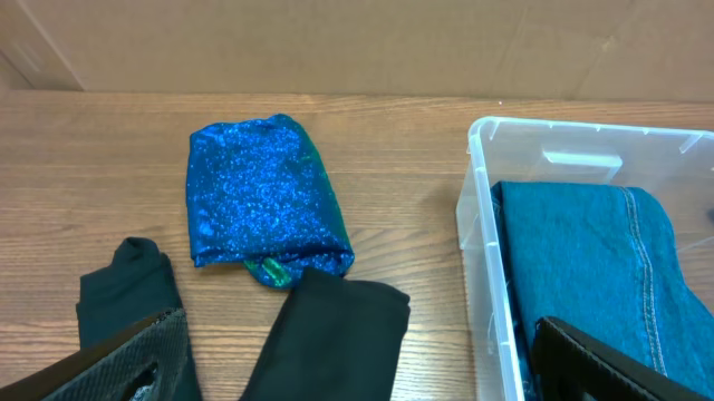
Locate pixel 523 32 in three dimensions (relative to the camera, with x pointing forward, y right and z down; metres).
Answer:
(0.517, 0.238, -0.243)

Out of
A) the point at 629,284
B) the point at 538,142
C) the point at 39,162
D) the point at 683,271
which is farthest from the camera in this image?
the point at 39,162

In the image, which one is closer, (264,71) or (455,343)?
(455,343)

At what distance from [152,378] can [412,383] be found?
33.1cm

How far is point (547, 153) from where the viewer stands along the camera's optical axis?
1.326ft

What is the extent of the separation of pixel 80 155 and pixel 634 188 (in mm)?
719

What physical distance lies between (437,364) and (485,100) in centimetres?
42.8

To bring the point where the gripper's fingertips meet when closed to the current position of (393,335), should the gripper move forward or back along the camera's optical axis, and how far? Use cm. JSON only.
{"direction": "forward", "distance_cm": 25.0}

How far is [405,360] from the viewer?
1.231 ft

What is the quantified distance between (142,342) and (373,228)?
0.39 metres

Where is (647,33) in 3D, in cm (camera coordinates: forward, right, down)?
(52.0, 41.9, -24.3)

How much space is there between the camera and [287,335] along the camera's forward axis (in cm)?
34.3

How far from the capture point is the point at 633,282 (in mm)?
346

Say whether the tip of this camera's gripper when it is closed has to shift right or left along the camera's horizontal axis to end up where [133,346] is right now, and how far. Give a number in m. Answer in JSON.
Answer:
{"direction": "left", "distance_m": 0.046}

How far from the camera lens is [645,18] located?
0.50 meters

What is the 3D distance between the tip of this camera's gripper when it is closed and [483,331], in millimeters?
306

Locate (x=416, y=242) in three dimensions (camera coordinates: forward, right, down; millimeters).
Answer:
(452, 73, 51)

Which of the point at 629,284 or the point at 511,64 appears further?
the point at 511,64

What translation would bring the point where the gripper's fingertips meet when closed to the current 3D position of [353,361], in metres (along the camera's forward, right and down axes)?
(0.231, -0.004, 0.111)

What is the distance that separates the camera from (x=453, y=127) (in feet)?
1.86

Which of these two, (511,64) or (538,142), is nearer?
(538,142)

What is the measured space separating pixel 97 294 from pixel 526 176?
48.4cm

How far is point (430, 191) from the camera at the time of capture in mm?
497

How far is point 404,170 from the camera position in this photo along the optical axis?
51.5 cm

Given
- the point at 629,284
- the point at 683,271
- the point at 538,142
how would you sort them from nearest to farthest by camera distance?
the point at 629,284 < the point at 538,142 < the point at 683,271

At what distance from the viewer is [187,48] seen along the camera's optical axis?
529mm

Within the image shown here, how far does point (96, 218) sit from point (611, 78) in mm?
786
